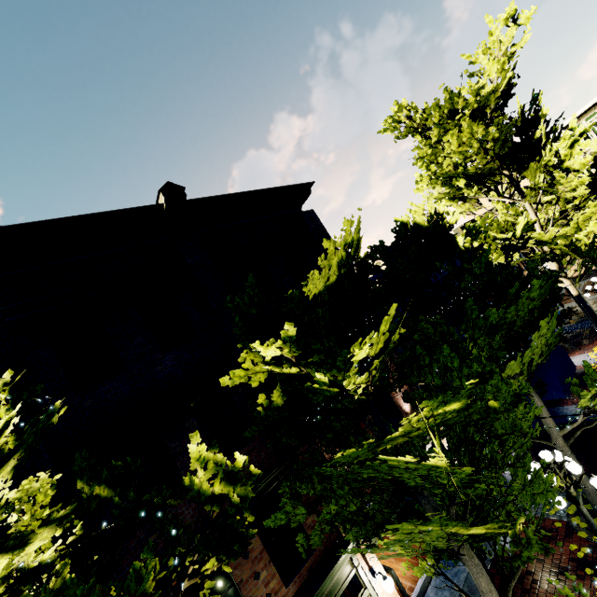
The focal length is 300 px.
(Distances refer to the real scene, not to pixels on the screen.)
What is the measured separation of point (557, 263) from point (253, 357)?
17184mm

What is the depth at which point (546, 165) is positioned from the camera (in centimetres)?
1279

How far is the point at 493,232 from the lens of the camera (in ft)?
47.3

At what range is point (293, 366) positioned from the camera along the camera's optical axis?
4992 millimetres

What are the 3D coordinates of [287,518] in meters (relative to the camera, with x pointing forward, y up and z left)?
(5.50, -4.05, 0.20)

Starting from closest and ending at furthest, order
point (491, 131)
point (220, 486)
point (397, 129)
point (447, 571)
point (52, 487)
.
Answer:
point (220, 486), point (52, 487), point (447, 571), point (491, 131), point (397, 129)

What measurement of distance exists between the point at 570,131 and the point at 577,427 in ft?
40.3

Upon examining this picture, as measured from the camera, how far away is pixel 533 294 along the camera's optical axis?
790 cm

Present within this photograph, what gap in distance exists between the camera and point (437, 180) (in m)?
15.1

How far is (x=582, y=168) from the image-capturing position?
12.0 metres

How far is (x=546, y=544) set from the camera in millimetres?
5223

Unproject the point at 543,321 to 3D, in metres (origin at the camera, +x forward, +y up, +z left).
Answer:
(7.54, -0.58, -6.18)

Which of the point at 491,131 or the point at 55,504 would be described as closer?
the point at 55,504

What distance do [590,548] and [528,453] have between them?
22.7 feet

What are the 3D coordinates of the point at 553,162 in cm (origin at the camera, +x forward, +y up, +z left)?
(1274, 579, -1089)

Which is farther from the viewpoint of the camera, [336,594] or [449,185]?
[449,185]

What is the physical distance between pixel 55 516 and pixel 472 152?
1844 centimetres

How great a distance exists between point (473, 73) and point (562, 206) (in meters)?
12.7

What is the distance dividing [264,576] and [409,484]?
4.50 m

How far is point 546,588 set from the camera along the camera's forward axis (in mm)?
7797

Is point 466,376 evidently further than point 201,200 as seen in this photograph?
No

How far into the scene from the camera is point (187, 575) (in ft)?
9.78

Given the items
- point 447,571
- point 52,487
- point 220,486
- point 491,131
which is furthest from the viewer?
point 491,131
